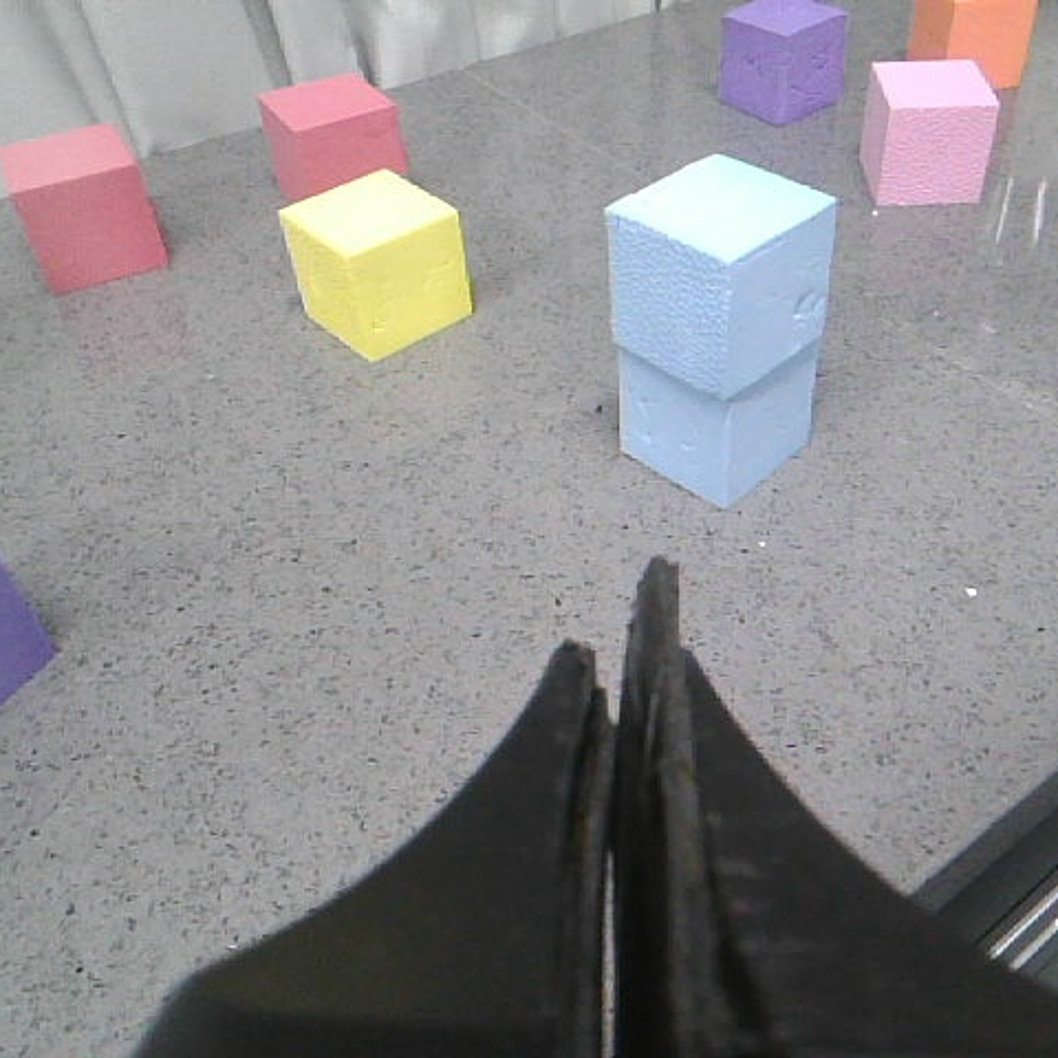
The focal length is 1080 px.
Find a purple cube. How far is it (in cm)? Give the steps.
Pixel: (781, 45)
Edge pixels: (721, 56), (842, 65)
Apparent size = sqrt((842 - 721)^2 + (65 - 56)^2) = 121 px
Actual size ≈ 8.0 cm
Depth = focal length * actual size / apparent size = 1080 * 8.0 / 121 = 71.4 cm
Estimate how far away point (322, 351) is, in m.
0.533
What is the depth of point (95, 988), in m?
0.306
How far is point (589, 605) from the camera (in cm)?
40.6
